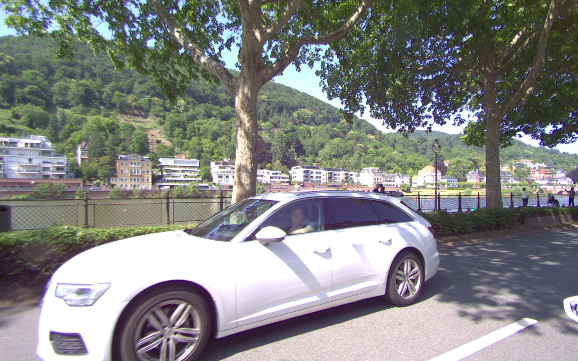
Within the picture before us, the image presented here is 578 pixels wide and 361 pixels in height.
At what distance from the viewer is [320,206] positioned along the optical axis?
3472 mm

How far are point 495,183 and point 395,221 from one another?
47.4ft

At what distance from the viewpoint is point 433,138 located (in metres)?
15.2

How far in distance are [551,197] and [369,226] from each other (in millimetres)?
32735

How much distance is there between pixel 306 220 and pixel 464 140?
2838cm

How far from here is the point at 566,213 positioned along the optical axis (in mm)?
14465

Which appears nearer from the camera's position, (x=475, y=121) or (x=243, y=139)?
(x=243, y=139)

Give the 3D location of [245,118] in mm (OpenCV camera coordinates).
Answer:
(-1251, -1682, 8125)

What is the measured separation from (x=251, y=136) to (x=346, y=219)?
196 inches

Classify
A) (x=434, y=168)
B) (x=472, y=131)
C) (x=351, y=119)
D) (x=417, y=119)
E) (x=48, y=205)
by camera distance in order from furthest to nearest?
(x=472, y=131), (x=417, y=119), (x=351, y=119), (x=434, y=168), (x=48, y=205)

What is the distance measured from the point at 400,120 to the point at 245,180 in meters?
15.9

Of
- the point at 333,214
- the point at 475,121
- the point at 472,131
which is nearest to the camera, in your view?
the point at 333,214

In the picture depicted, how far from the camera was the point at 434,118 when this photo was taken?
24.7 meters

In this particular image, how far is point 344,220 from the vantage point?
3875mm

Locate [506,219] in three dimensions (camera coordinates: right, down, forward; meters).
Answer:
(8.22, 1.33, 11.30)

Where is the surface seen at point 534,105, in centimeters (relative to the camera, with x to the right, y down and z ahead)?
(1948, -597, 2375)

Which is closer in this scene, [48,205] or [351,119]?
[48,205]

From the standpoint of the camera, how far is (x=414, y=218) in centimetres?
414

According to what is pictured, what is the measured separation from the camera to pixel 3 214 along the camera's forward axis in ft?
24.8

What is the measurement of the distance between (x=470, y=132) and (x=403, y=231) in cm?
2740

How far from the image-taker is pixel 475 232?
9.95m

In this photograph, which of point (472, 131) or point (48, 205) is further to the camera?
point (472, 131)

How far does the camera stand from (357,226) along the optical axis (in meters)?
3.53
